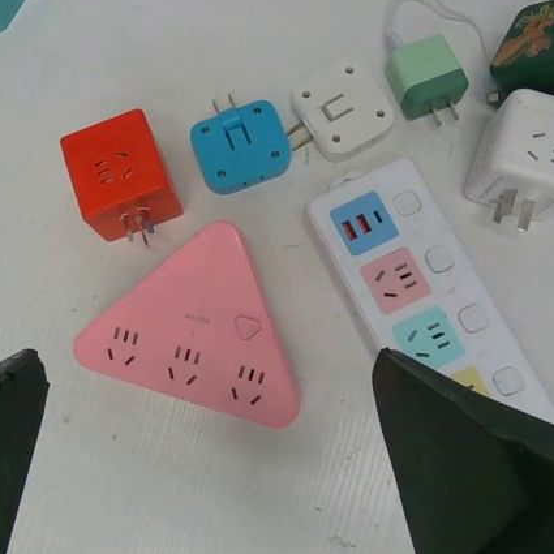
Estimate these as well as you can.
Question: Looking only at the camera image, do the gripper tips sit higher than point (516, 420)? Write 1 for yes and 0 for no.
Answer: 1.

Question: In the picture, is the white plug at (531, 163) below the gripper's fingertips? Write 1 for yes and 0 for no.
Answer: 0.

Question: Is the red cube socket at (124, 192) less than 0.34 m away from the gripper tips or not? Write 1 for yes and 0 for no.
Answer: 1

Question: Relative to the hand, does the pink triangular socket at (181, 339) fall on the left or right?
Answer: Left.

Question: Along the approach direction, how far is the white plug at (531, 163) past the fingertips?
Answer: The white plug at (531, 163): 0.188 m.

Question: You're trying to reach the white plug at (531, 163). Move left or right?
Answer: Should be right.

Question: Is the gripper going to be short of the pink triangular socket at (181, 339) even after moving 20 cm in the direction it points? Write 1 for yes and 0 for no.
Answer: 0

